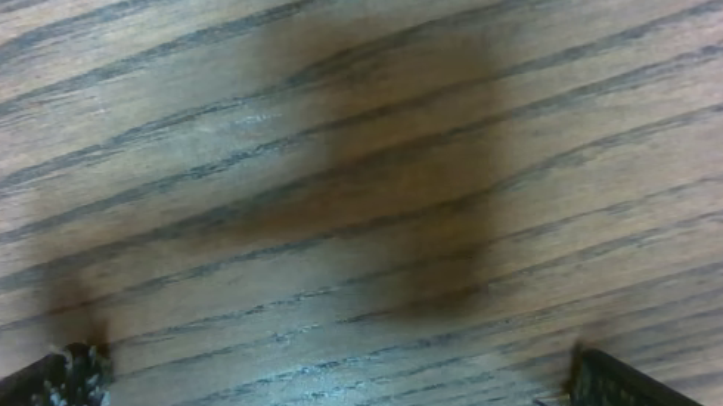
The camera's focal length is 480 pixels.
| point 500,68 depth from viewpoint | 0.083 meters. |
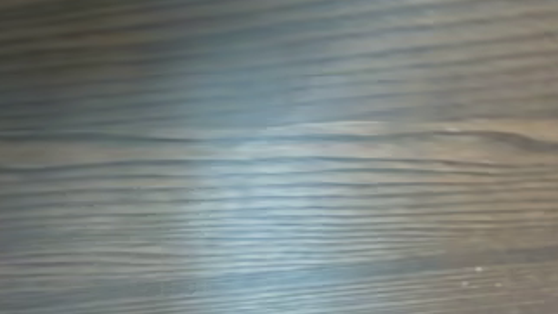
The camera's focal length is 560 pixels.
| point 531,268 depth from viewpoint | 0.275 meters. |
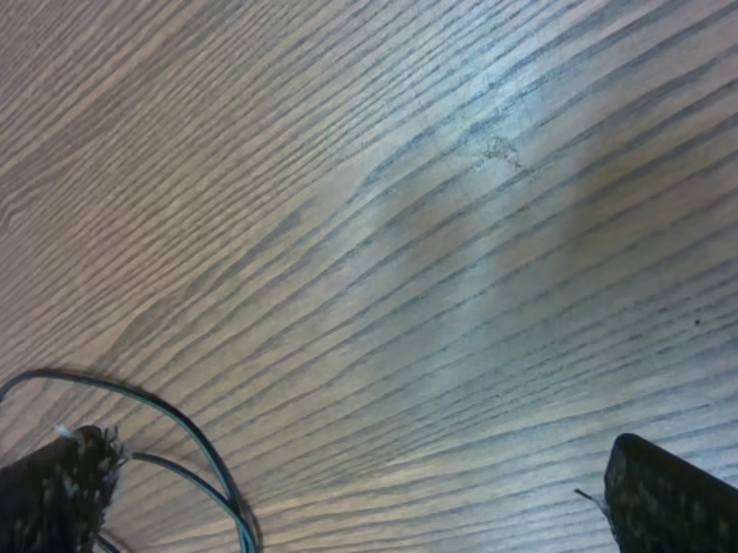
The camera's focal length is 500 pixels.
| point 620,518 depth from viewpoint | 0.092 meters. |
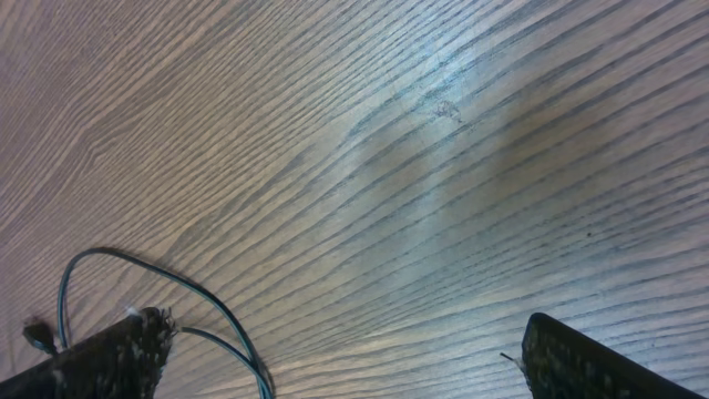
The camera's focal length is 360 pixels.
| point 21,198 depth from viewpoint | 0.314 meters. |
